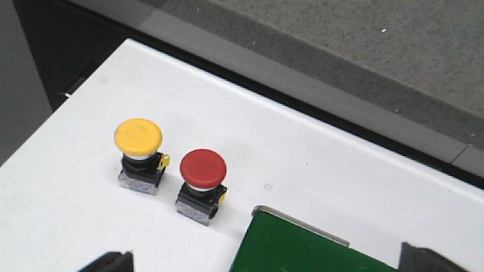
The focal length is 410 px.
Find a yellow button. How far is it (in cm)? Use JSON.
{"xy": [138, 137], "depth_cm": 33.4}
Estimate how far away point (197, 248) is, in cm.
37.0
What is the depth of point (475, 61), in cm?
44.4
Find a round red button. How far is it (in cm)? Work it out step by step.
Position in the image: (203, 168)
Edge pixels: (180, 163), (225, 174)
Span in the image = √((225 − 180)² + (174 − 163)²) = 46 px
Actual span ≈ 3.7 cm
Depth = focal length × actual span ÷ span in the image = 410 × 3.7 ÷ 46 = 33.0 cm
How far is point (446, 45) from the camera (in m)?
0.449
